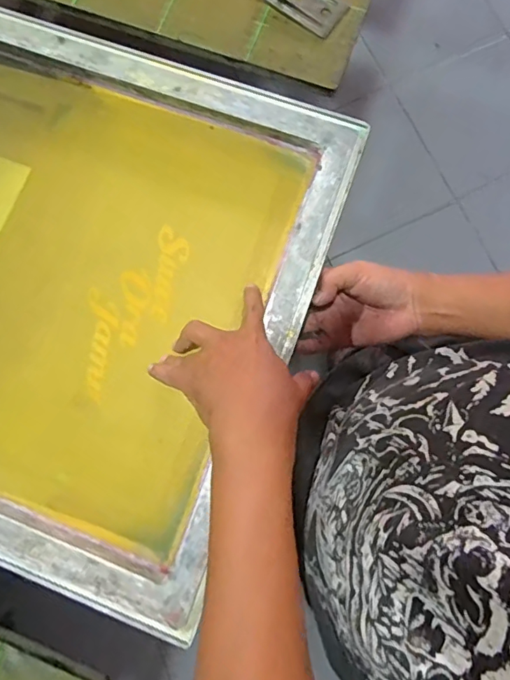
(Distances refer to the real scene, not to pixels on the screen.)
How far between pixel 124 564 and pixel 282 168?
37.8 cm

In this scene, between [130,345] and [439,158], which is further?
[439,158]

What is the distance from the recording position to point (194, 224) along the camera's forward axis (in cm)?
48.0

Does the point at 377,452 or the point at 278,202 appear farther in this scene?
the point at 278,202

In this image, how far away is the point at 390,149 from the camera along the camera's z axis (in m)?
1.459

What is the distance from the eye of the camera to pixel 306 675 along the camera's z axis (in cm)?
30.2

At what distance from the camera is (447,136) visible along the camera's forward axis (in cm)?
144.2

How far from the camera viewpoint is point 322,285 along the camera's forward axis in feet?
1.492

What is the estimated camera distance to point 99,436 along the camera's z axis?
476 millimetres

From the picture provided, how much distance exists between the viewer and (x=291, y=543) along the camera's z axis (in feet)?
1.088

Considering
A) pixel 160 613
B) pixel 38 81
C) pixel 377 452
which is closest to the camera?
pixel 377 452

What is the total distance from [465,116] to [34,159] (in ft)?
4.515

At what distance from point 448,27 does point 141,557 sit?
5.448 ft

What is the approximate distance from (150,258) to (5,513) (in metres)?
0.248

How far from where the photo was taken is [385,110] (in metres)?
1.452

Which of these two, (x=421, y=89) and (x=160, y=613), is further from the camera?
(x=421, y=89)

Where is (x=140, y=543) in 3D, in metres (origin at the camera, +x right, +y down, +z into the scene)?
(-0.098, 0.168, 0.468)

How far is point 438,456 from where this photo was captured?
297 millimetres

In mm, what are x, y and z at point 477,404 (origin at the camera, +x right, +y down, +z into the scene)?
(131, 35, 308)

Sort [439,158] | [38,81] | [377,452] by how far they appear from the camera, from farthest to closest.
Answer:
[439,158], [38,81], [377,452]

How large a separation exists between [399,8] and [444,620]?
1666mm

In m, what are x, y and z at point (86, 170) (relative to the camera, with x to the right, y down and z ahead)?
(-0.167, -0.170, 0.483)

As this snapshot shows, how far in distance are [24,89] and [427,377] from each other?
0.473 metres
